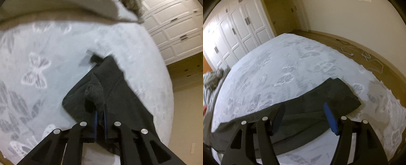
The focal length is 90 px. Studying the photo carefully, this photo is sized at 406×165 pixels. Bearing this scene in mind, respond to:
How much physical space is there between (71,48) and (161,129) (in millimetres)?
667

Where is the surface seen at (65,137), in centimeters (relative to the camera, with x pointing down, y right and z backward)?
(4.9, -3.3, -6.1)

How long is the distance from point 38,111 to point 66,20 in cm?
25.4

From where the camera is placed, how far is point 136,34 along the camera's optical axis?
565 millimetres

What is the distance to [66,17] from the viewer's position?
199 mm

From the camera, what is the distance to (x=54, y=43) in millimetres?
159

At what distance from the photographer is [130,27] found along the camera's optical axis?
0.542m

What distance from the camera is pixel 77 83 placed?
0.168 metres

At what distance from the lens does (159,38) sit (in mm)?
1482

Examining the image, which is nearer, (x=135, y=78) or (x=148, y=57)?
(x=135, y=78)

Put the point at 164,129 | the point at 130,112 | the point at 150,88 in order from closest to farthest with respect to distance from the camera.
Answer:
the point at 130,112
the point at 150,88
the point at 164,129

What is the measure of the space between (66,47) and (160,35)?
7.098 feet

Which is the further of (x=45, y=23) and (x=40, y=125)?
(x=45, y=23)

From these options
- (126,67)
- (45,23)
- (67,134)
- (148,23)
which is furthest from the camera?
(148,23)

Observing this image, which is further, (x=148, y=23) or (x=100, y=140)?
(x=148, y=23)

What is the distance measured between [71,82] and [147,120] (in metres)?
0.310

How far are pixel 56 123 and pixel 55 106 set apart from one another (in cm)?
3.0

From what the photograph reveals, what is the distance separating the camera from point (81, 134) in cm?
6.5

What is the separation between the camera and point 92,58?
8.33 inches

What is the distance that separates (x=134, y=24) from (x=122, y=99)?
80.8 centimetres

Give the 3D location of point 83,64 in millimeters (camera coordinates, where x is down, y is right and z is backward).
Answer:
(-42, -41, -192)

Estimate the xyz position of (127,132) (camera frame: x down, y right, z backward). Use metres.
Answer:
(0.043, 0.022, -0.063)

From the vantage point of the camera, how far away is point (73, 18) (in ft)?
0.711
